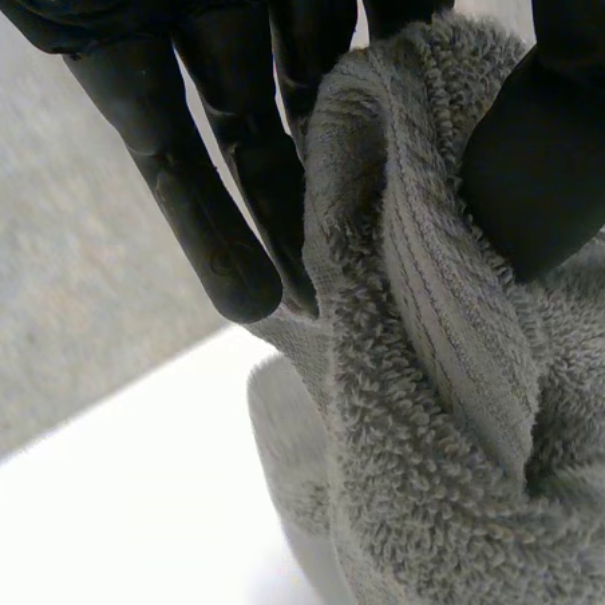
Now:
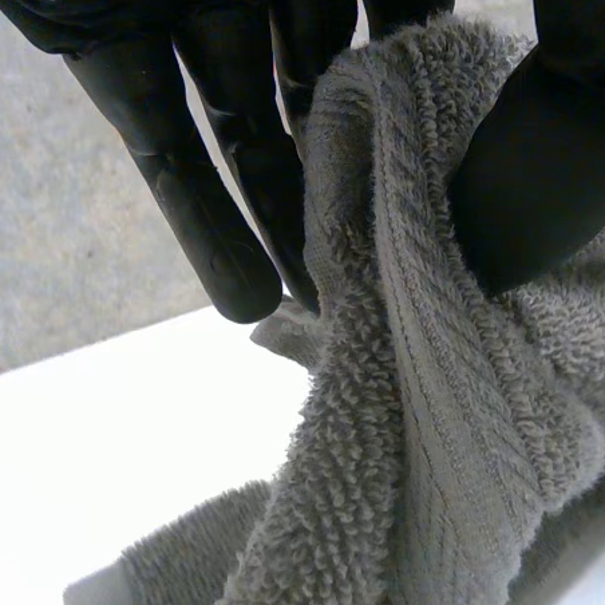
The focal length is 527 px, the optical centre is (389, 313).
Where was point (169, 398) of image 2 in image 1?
[134, 474]
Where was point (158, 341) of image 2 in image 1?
[121, 413]
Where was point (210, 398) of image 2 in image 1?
[175, 466]
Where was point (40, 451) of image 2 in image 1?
[5, 564]
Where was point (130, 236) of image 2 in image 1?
[69, 311]
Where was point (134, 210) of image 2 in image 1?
[67, 284]
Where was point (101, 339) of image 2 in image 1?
[63, 422]
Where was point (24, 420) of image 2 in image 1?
out of view
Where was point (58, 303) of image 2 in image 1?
[9, 396]
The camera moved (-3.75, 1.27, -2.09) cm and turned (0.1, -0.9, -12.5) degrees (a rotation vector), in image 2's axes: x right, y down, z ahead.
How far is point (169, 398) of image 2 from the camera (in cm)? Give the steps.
Same point in image 1: (134, 474)
Lens distortion: small
Corrected for the turn = (134, 474) rotated by (-0.1, 0.9, 12.5) degrees = (115, 416)
Shift in x = 115 − 169 = -54 px
Pixels from centre = 115 − 389 = -274 px
Depth = (focal length × move right − pixels from centre × move ahead) / shift = (527 × (-3.75) − (-274) × (-2.09)) / (-54) = (-1976.25 − 572.66) / (-54) = -2548.91 / (-54) = 47.2 cm
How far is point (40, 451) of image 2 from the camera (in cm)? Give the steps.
Same point in image 1: (5, 564)
Lens distortion: small
Corrected for the turn = (5, 564) rotated by (-0.1, 0.9, 12.5) degrees = (-27, 475)
Shift in x = -27 − 40 = -67 px
Pixels from centre = -27 − 389 = -416 px
Depth = (focal length × move right − pixels from centre × move ahead) / shift = (527 × (-3.75) − (-416) × (-2.09)) / (-67) = (-1976.25 − 869.44) / (-67) = -2845.69 / (-67) = 42.5 cm
